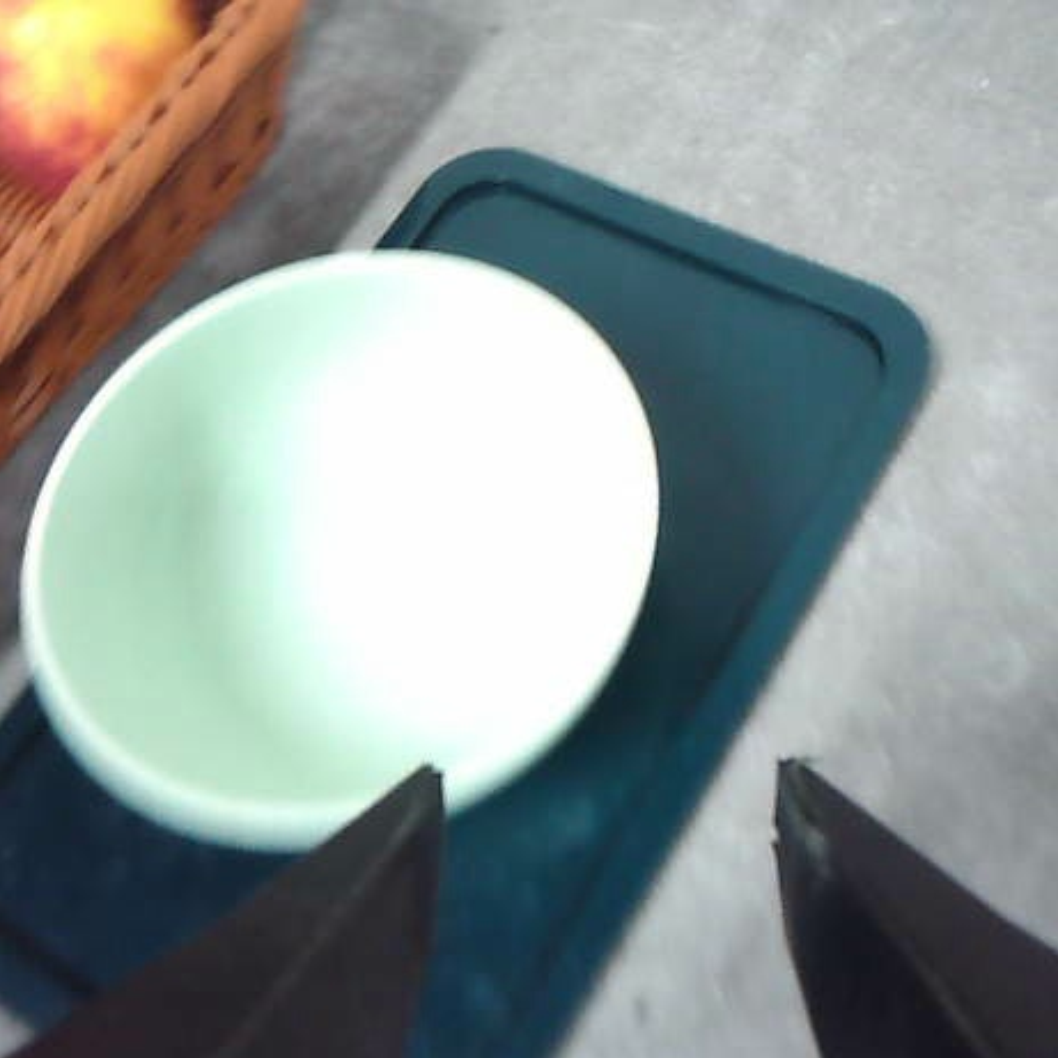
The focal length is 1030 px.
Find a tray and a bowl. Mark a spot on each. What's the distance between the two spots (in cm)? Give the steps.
Tray: at (776, 368), depth ~ 28.5 cm
Bowl: at (343, 545), depth ~ 26.8 cm
Gap in the image plane ~ 12.5 cm
Depth gap = 28.5 - 26.8 = 1.7 cm
Straight-line distance = sqrt(gap in the image plane**2 + depth gap**2) = sqrt(12.5**2 + 1.7**2) = 12.6 cm
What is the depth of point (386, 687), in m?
0.258
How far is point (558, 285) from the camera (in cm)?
30.4
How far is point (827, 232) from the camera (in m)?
0.306
